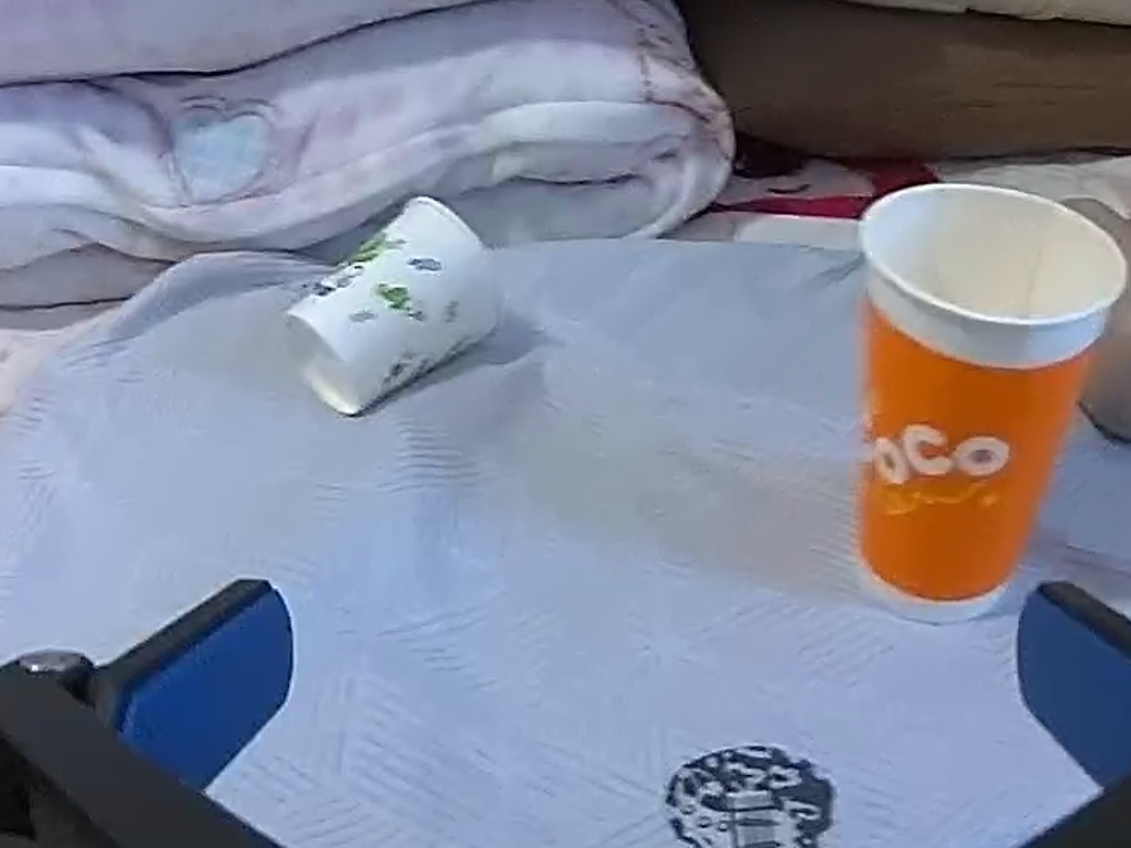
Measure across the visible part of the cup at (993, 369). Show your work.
True size ~ 14.6 cm
Endpoints: (992, 608), (994, 186)
Size in pixels = sqrt((994 - 992)**2 + (608 - 186)**2) = 422 px
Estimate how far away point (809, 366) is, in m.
0.52
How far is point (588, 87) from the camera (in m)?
0.58
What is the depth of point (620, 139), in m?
0.59
